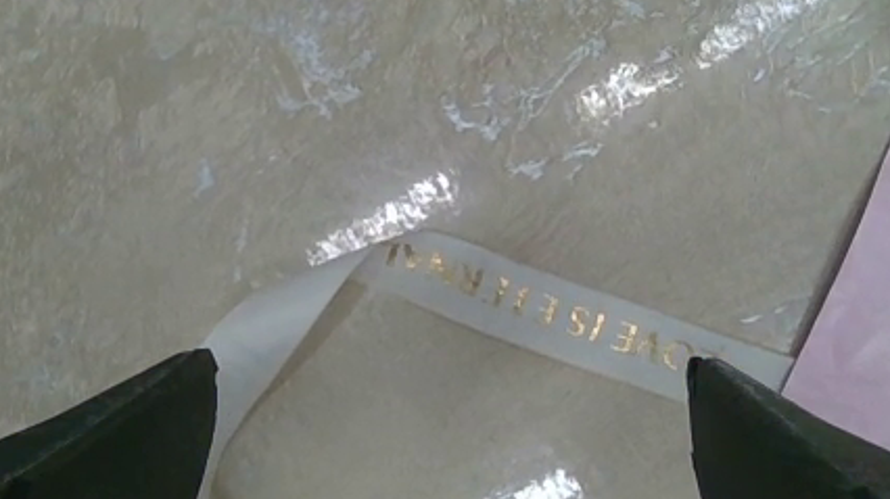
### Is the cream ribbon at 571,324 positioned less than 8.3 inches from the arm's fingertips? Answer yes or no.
yes

